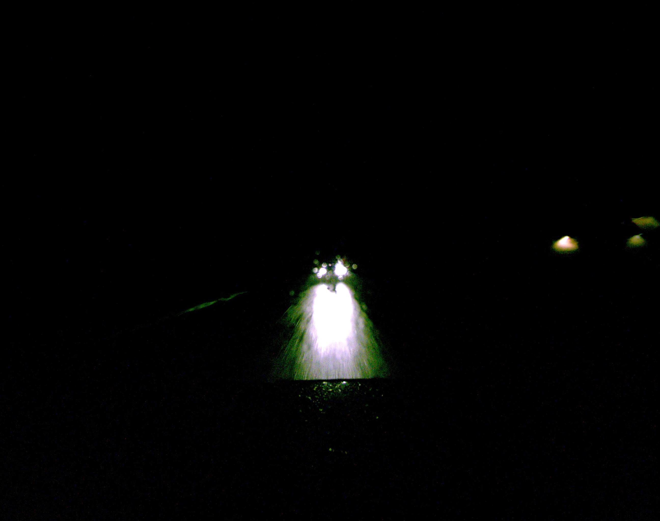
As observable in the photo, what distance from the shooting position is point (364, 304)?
886cm

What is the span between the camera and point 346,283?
17.0m

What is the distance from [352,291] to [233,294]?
6.27 metres

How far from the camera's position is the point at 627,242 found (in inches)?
1866

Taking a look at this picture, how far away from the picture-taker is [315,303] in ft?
30.1

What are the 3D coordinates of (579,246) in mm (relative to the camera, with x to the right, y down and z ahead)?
(51085, -3464, 47657)

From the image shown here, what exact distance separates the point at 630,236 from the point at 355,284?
67.5 m

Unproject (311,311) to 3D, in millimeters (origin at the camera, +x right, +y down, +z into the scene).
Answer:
(-678, 1644, 7903)

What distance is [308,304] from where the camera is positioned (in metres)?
9.15

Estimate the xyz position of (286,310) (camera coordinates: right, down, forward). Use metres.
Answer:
(-1.58, 1.66, 8.12)

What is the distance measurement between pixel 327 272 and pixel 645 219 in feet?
320

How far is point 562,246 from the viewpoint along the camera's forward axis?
157ft

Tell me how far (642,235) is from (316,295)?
7386cm

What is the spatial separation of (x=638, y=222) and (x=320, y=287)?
3930 inches

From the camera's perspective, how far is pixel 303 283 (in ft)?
60.9

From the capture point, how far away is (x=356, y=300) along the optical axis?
9.74 metres

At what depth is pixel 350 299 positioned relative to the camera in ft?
33.3
